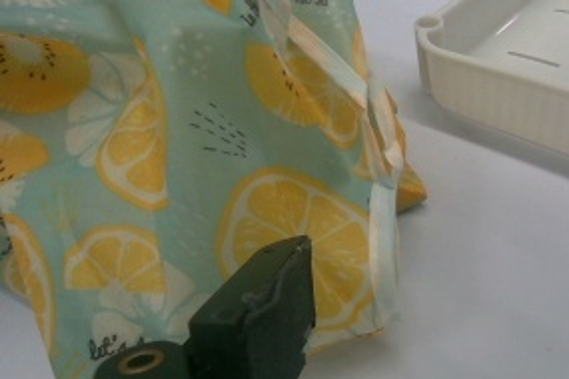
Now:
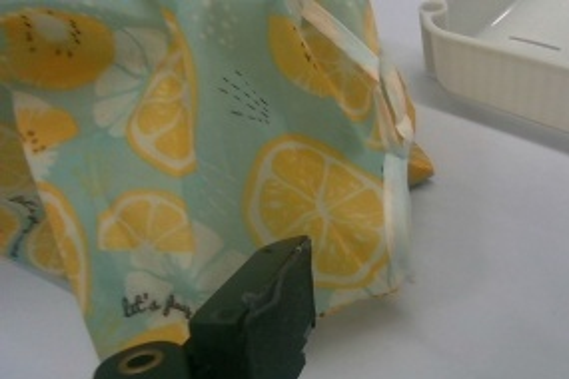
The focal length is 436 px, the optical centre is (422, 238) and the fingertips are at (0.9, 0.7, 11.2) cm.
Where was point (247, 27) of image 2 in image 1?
[222, 56]
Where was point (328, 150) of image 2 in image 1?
[311, 182]
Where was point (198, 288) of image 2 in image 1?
[169, 332]
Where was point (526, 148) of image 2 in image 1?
[522, 170]
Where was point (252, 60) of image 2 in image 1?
[228, 91]
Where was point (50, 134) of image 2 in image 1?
[19, 162]
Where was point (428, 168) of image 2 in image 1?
[420, 192]
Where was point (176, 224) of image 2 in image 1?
[147, 262]
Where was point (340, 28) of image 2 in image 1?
[326, 51]
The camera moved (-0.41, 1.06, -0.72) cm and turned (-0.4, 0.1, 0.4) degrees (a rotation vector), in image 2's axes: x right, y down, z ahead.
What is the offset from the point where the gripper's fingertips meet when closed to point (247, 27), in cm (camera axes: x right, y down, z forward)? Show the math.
Same point in image 1: (222, 56)
Lens distortion: small
With the camera's turn undone = (222, 56) rotated by (0.4, -0.1, -0.4) degrees = (219, 54)
Shift in x = 219 - 247 = -28 px
Pixels from centre = 219 - 422 = -203 px
Depth = (focal length × move right - pixels from centre × move ahead) / shift = (436 × (-0.41) - (-203) × (-0.72)) / (-28) = (-178.76 - 146.16) / (-28) = -324.92 / (-28) = 11.6 cm
Right of the camera = (x - centre x) × depth / focal length = (247 - 422) × 11.6 / 436 = -4.7 cm
Down from the camera = (y - centre y) × depth / focal length = (27 - 238) × 11.6 / 436 = -5.6 cm
From the fingertips = (right, down, depth) - fingertips = (-4.7, -5.6, 11.6) - (0.9, 0.7, 11.2) = (-5.6, -6.3, 0.4) cm
Between the fingers? no
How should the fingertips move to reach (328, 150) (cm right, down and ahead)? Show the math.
Same point in image 1: (311, 182)
Lens distortion: small
With the camera's turn undone = (311, 182) rotated by (0.4, -0.1, -0.4) degrees = (310, 180)
Shift in y = 180 - 150 = 30 px
Pixels from centre = 180 - 238 = -58 px
Depth = (focal length × move down - pixels from centre × move ahead) / shift = (436 × 1.06 - (-58) × (-0.72)) / 30 = (462.16 - 41.76) / 30 = 420.4 / 30 = 14.0 cm
Right of the camera = (x - centre x) × depth / focal length = (328 - 422) × 14.0 / 436 = -3.0 cm
Down from the camera = (y - centre y) × depth / focal length = (150 - 238) × 14.0 / 436 = -2.8 cm
From the fingertips = (right, down, depth) - fingertips = (-3.0, -2.8, 14.0) - (0.9, 0.7, 11.2) = (-3.9, -3.5, 2.8) cm
Between the fingers? no
